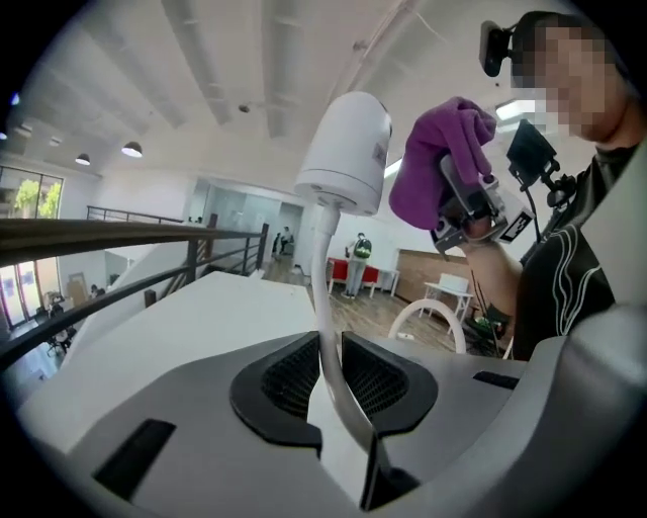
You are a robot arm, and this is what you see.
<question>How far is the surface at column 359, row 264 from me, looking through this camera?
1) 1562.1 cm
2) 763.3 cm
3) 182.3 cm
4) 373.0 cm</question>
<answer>4)</answer>
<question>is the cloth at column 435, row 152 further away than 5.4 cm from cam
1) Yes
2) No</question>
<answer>1)</answer>
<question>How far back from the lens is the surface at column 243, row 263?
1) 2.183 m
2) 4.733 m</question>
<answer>1)</answer>
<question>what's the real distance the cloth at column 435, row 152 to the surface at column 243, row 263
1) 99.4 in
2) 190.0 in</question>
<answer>1)</answer>
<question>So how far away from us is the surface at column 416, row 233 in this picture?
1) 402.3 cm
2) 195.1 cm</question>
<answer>1)</answer>
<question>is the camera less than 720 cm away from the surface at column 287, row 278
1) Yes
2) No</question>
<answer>1)</answer>
